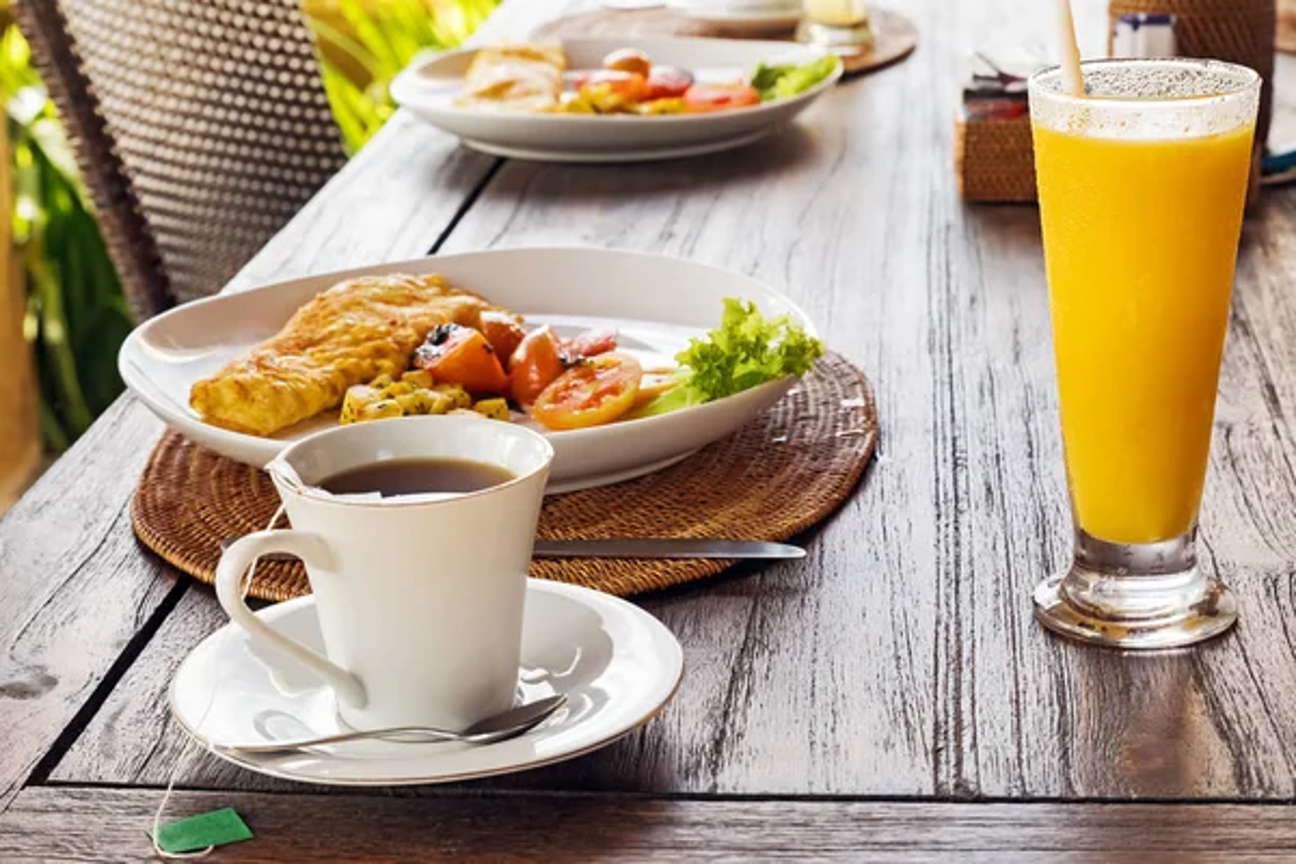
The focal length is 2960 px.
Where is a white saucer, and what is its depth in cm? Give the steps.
Pixel: (556, 662)
Edges: (176, 718), (681, 670)
Apparent size = √((681 - 176)² + (718 - 670)²) = 507 px
Physical size ≈ 15.5 cm
Depth = focal length · physical size / apparent size = 2960 · 15.5 / 507 = 90.5 cm
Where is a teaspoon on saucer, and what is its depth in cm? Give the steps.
Pixel: (426, 733)
Edges: (214, 746), (564, 703)
Apparent size = √((564 - 214)² + (746 - 703)²) = 353 px
Physical size ≈ 10.6 cm
Depth = focal length · physical size / apparent size = 2960 · 10.6 / 353 = 88.9 cm
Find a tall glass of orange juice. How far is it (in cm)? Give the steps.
Pixel: (1139, 331)
Edges: (1130, 646), (1148, 63)
Apparent size = √((1148 - 1130)² + (646 - 63)²) = 583 px
Physical size ≈ 18.4 cm
Depth = focal length · physical size / apparent size = 2960 · 18.4 / 583 = 93.4 cm
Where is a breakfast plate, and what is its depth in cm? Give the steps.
Pixel: (502, 281)
Edges: (119, 359), (806, 327)
Apparent size = √((806 - 119)² + (359 - 327)²) = 688 px
Physical size ≈ 28.6 cm
Depth = focal length · physical size / apparent size = 2960 · 28.6 / 688 = 123.0 cm
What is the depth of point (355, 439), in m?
0.914
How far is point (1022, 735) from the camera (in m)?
0.897
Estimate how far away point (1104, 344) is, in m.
0.936
